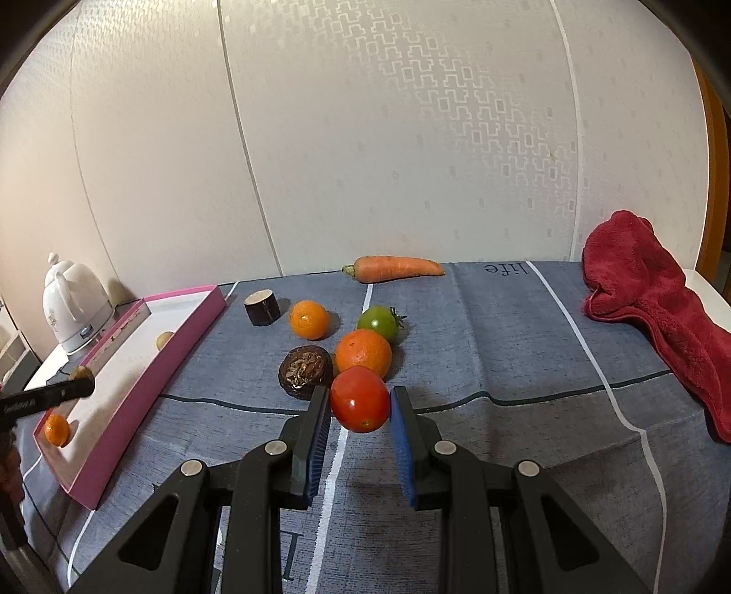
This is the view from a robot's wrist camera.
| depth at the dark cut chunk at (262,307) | 11 inches |
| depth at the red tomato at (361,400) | 4 inches |
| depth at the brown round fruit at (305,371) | 7 inches |
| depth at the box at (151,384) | 8 inches |
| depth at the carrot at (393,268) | 12 inches |
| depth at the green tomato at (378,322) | 8 inches |
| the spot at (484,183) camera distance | 10 inches |
